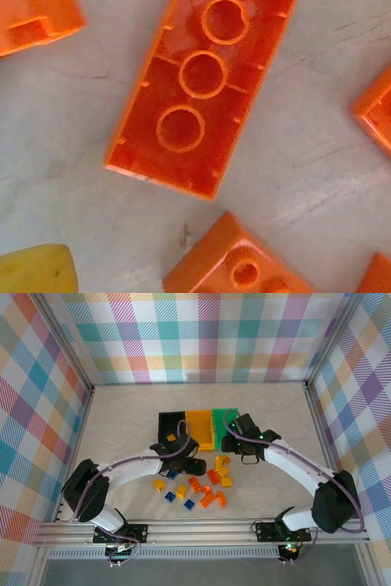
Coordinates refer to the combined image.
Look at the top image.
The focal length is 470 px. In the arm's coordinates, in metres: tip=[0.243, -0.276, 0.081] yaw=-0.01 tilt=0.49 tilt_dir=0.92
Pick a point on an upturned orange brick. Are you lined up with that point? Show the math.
Upturned orange brick: pixel (203, 70)
Going straight down, the gripper lands at: (218, 207)
Gap right in the picture ≈ -0.003 m
Gap up in the picture ≈ 0.038 m
Picture right, in the arm's axes = (cos(yaw), sin(yaw)) = (cos(-0.01), sin(-0.01)) = (1.000, -0.010)
Picture up, in the arm's axes = (-sin(yaw), cos(yaw)) = (0.010, 1.000)
Move = gap right * picture right + gap up * picture up = -0.003 * (1.000, -0.010) + 0.038 * (0.010, 1.000) = (-0.003, 0.038) m
Goal = tip + move = (0.243, -0.276) + (-0.003, 0.038) = (0.240, -0.238) m
Distance to move = sqrt((-0.003)^2 + 0.038^2) = 0.038 m
Lined up (within 0.02 m)? 0.038 >= 0.02, so no
